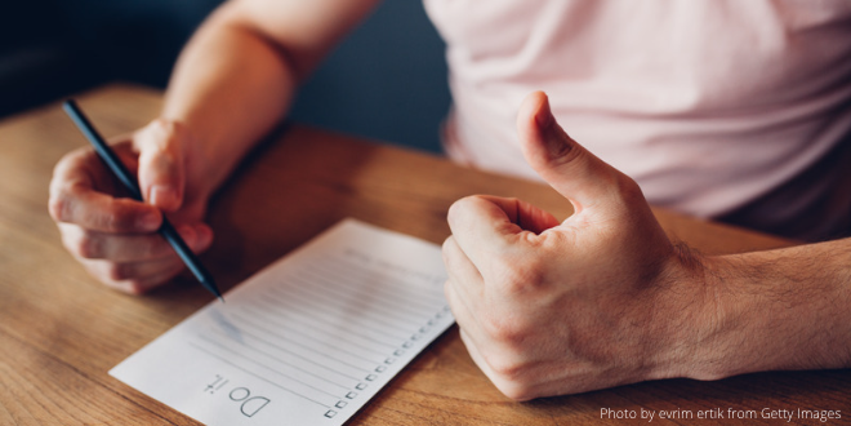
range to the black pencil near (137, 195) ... 0.472m
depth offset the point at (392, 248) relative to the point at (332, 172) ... -0.099m
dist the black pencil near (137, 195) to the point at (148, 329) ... 0.093m
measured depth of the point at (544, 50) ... 0.566m
